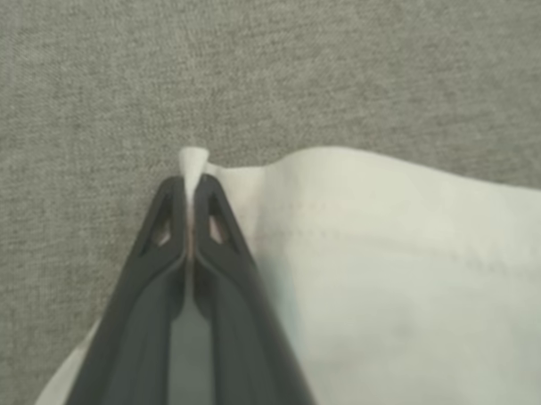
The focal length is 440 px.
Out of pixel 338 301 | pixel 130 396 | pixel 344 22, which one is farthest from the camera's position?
pixel 344 22

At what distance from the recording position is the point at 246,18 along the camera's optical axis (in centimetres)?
11.2

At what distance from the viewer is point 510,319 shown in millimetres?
97

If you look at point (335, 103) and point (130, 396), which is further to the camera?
point (335, 103)

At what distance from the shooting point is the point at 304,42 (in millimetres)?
111

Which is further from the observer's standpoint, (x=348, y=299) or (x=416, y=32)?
(x=416, y=32)

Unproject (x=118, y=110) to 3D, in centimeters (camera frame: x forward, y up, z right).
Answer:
(10.0, 2.2, -3.7)

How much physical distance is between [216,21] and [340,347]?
0.271 ft

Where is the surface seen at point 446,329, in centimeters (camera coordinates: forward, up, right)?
(9.5, -2.4, 3.3)

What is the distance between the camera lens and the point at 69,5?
0.11 metres

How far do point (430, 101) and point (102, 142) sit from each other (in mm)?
77

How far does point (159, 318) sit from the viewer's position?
0.07 m

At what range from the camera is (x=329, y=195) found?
98 millimetres

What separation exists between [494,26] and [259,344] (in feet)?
0.33

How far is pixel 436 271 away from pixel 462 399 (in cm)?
2.4

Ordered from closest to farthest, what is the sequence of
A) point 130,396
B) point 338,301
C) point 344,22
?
point 130,396
point 338,301
point 344,22

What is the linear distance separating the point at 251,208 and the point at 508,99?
64 mm

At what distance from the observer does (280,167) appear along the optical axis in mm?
101

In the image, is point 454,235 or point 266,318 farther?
point 454,235

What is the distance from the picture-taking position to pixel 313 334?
91 millimetres

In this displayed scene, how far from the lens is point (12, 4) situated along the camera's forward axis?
0.11m

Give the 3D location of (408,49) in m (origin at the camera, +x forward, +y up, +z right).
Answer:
(0.112, 0.038, 0.033)
